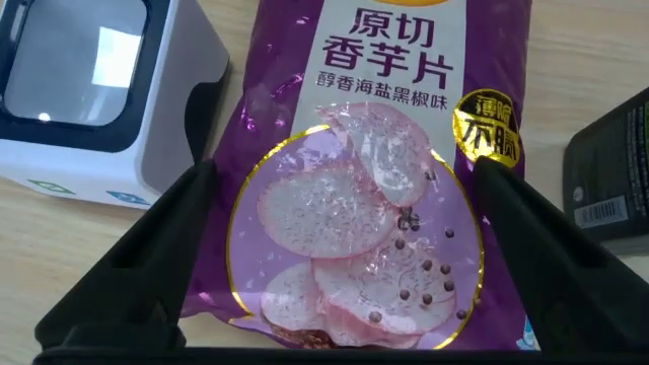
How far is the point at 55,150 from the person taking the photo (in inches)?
5.99

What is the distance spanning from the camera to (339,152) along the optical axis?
128 mm

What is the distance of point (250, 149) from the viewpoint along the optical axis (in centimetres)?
13.1

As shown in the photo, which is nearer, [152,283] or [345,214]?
[152,283]

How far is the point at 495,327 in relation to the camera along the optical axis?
0.123 meters

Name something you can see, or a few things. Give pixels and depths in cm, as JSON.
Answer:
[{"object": "chip bag", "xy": [376, 152], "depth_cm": 12.7}]

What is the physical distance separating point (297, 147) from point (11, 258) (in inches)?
7.43

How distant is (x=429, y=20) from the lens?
147mm

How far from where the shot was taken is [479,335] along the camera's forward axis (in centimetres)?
12.2

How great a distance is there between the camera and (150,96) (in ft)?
0.521

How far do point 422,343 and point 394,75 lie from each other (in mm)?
106

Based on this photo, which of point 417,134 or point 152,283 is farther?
point 417,134

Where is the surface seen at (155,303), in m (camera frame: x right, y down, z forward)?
(-0.038, 0.028, 0.075)

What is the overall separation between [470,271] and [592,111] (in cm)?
16.4

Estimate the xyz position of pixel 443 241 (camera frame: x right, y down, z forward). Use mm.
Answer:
(46, 23, 123)

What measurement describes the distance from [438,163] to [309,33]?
0.253 ft

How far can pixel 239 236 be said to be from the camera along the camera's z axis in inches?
5.02
